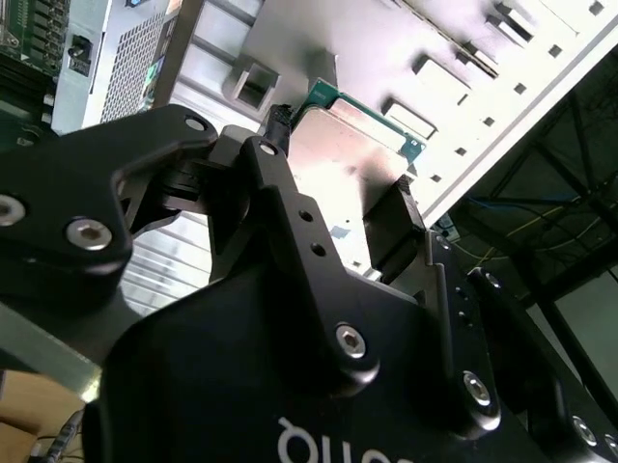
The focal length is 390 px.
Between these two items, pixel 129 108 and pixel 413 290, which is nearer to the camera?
pixel 413 290

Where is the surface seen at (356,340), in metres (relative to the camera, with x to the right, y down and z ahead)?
(0.009, 0.020, 0.069)

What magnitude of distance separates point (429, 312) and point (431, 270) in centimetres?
1.7

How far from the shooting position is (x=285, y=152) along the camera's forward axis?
12.6 centimetres

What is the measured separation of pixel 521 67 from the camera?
0.356m

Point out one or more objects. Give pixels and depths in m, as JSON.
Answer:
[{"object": "cpu", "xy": [363, 134], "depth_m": 0.140}]

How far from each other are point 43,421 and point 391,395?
4.547 feet

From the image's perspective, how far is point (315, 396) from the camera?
0.065 meters

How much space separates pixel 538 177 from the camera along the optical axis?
1.340 metres

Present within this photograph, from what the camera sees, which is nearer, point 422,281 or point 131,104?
point 422,281

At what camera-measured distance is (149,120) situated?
3.85 inches

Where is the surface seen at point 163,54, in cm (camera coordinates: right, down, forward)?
(-12.5, -15.4, 33.2)

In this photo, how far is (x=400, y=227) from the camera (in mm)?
141

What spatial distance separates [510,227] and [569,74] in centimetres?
126.7

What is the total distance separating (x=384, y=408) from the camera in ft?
0.230

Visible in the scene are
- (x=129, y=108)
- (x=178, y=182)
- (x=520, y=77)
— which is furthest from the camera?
(x=520, y=77)

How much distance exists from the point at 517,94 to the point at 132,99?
353 millimetres

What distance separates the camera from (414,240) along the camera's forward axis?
0.440ft
